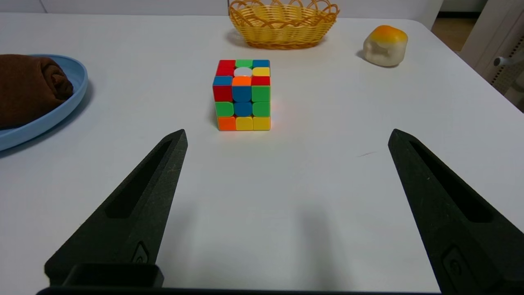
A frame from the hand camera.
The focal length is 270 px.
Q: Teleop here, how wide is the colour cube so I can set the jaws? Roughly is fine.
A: 0.06 m
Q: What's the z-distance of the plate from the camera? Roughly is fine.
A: 0.25 m
